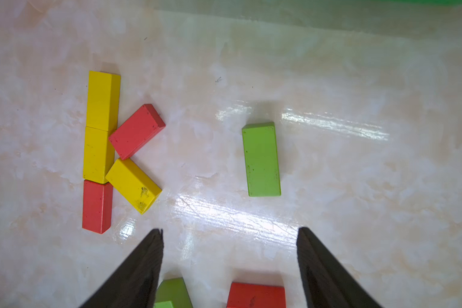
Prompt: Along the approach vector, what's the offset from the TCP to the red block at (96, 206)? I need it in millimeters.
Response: 117 mm

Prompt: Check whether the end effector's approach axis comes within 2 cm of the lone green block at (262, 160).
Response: No

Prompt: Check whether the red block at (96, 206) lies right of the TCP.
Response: No

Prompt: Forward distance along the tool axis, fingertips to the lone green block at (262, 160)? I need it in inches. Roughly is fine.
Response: 4 in

